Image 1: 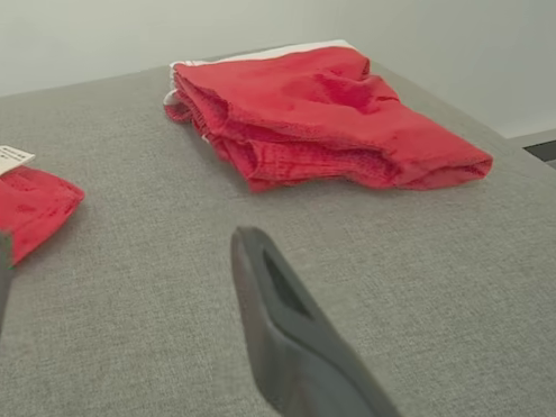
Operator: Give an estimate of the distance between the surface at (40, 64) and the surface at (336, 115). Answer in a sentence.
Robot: The straight-line distance between the surface at (40, 64) and the surface at (336, 115) is 43.2 centimeters.
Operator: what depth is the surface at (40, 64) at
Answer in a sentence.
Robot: From the viewpoint of this photo, the surface at (40, 64) is 61.2 centimeters away.
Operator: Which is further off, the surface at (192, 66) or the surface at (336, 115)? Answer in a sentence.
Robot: Of the surface at (192, 66) and the surface at (336, 115), the one sitting further away is the surface at (192, 66).
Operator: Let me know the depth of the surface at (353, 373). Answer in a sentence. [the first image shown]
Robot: By my estimate, the surface at (353, 373) is 8.1 centimeters from the camera.
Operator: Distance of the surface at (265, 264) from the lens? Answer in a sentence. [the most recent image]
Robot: The estimated depth of the surface at (265, 264) from the camera is 10.3 centimeters.
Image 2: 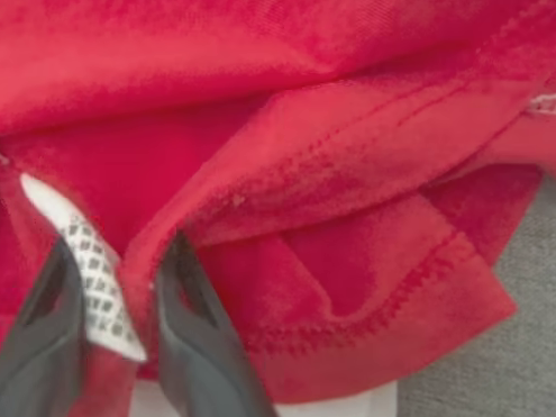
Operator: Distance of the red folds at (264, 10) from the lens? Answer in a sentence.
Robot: The range from the camera to the red folds at (264, 10) is 11.2 centimeters.
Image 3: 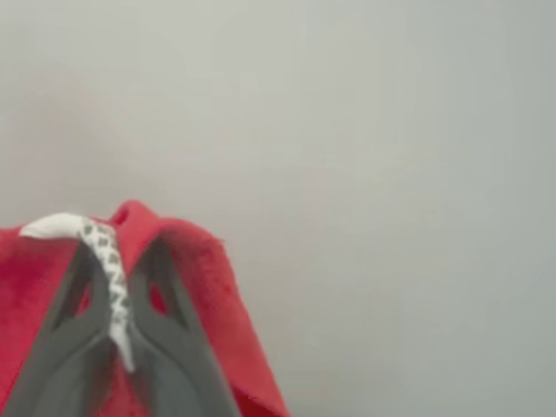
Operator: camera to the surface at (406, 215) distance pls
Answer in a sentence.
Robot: In this image, the depth of the surface at (406, 215) is roughly 36.1 centimeters.
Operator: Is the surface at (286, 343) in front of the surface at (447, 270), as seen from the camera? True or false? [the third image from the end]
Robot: True.
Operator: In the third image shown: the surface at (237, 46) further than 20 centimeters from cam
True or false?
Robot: True.
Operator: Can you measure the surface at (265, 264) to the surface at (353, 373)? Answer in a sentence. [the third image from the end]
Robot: The 3D distance between the surface at (265, 264) and the surface at (353, 373) comes to 2.8 centimeters.
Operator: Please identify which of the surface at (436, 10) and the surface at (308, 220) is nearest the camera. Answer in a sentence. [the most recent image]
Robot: Depth-wise, of the surface at (436, 10) and the surface at (308, 220), the nearer is the surface at (436, 10).
